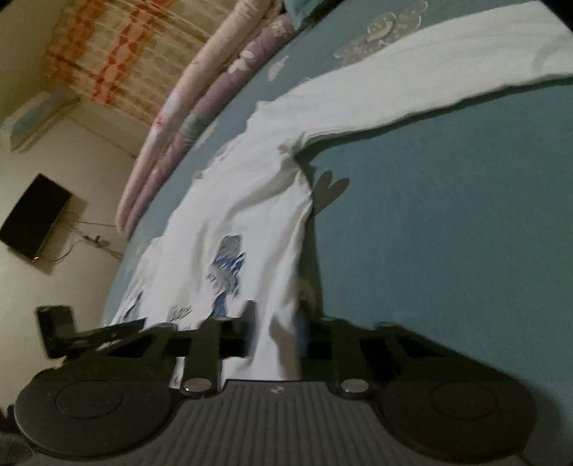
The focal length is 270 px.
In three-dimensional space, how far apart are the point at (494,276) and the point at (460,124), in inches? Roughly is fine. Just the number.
3
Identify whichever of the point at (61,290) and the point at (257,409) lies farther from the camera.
point at (61,290)
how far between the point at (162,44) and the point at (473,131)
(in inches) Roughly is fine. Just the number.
104
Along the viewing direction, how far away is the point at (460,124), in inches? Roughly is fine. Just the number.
4
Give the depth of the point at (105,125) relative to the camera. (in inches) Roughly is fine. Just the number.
89
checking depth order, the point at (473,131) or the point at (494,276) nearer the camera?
point at (494,276)
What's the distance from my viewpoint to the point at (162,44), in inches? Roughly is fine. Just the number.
67
